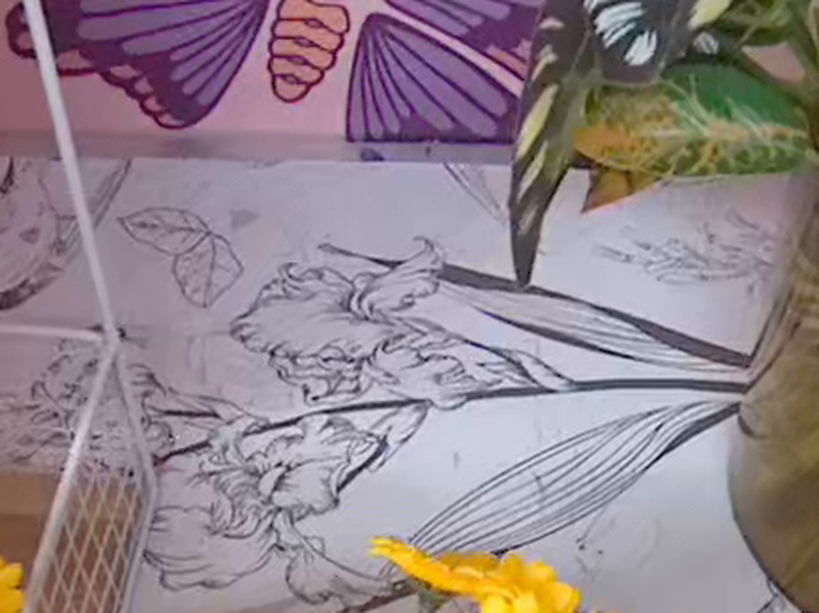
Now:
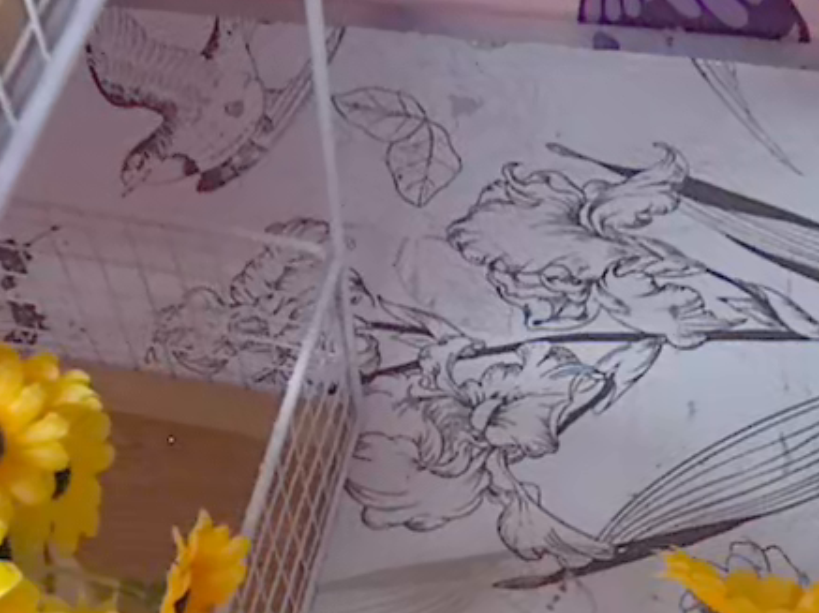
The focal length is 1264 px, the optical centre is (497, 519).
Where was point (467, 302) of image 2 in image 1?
[251, 386]
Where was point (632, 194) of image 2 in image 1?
[396, 281]
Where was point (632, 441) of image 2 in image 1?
[405, 492]
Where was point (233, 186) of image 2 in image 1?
[30, 303]
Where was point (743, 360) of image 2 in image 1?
[500, 415]
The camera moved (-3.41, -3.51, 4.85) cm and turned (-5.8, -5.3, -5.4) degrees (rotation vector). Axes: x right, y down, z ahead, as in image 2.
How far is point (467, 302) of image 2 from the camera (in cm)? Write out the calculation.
Same point in image 1: (251, 386)
Lens distortion: small, but non-square pixels can throw off triangulation
Depth ≈ 46.5 cm
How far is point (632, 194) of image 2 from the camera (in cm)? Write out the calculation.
Same point in image 1: (396, 281)
Lens distortion: small, but non-square pixels can throw off triangulation
Depth ≈ 49.1 cm
